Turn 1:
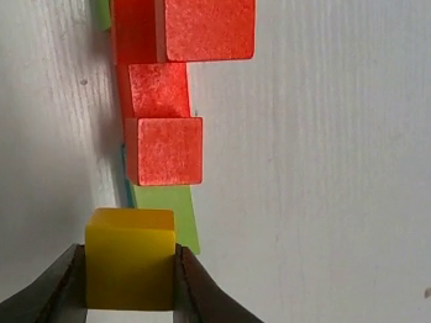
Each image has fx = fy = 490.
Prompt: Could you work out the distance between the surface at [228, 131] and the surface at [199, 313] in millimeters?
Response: 156

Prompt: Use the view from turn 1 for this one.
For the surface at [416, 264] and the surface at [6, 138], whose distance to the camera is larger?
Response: surface at [416, 264]

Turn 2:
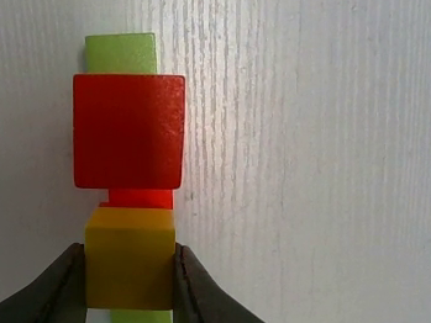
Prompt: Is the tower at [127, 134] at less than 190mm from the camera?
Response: yes

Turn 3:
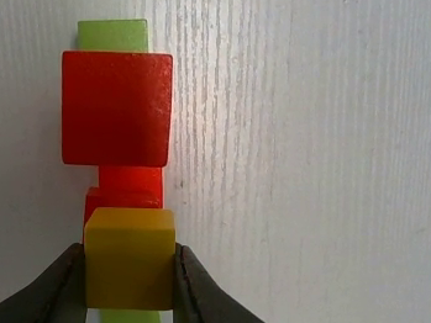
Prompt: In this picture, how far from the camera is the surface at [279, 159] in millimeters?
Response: 220

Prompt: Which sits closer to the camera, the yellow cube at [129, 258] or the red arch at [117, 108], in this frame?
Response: red arch

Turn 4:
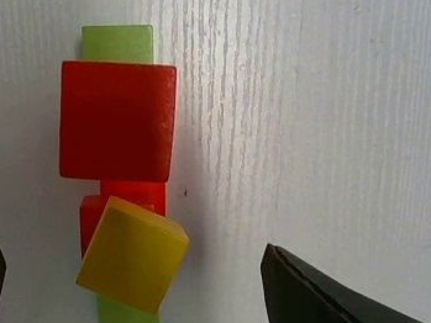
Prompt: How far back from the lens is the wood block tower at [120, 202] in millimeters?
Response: 141

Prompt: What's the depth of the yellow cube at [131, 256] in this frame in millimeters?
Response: 132

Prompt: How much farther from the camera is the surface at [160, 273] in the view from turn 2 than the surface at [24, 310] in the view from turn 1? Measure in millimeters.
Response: 48

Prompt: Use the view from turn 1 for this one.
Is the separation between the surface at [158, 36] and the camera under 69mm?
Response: no

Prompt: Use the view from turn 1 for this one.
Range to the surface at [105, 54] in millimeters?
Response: 212

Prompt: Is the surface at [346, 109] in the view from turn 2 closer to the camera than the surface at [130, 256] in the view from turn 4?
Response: no

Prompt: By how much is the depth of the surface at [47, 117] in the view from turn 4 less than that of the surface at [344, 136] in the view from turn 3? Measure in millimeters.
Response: 32

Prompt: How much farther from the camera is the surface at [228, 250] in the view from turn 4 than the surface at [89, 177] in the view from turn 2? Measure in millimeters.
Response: 111

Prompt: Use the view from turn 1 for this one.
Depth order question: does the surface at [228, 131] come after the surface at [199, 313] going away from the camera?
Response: yes

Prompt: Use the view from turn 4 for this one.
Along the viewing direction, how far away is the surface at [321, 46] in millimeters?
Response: 209

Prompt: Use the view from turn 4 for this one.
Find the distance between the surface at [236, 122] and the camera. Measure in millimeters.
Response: 208

